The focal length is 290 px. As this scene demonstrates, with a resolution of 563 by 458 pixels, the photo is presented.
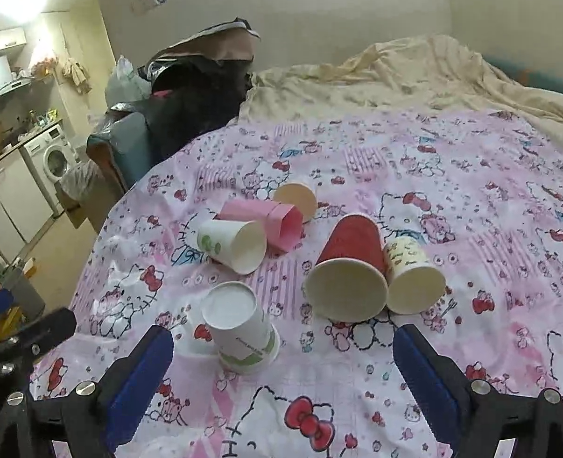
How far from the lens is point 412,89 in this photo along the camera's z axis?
3.425 feet

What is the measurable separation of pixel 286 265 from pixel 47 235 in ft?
8.444

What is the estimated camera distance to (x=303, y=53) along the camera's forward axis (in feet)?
4.758

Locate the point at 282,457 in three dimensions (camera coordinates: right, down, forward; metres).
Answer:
(0.000, 0.188, 0.184)

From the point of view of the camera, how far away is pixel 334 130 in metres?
0.769

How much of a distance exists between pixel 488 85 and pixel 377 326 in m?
1.211

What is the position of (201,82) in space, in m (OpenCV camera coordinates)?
(-0.341, -0.631, 1.091)

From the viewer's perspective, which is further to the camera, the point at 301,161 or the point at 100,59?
the point at 100,59

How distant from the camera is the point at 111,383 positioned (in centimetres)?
7.0

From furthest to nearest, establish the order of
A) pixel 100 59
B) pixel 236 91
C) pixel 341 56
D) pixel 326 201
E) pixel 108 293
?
pixel 100 59, pixel 341 56, pixel 236 91, pixel 326 201, pixel 108 293

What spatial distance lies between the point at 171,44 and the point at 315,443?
1.881 m

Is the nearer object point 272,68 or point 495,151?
point 495,151

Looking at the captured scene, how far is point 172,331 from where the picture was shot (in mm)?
327

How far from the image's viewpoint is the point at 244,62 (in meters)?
1.094

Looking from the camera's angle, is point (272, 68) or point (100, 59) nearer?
point (272, 68)

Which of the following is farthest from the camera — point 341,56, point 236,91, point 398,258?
point 341,56

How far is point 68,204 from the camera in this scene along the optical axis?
912mm

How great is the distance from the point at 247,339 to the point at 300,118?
2.861ft

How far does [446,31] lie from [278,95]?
1.190m

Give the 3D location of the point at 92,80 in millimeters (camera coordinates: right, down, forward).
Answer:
(-2114, -1722, 2411)

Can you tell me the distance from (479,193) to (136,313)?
1.893ft

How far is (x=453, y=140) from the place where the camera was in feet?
1.977

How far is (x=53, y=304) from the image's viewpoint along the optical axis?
1.172 m
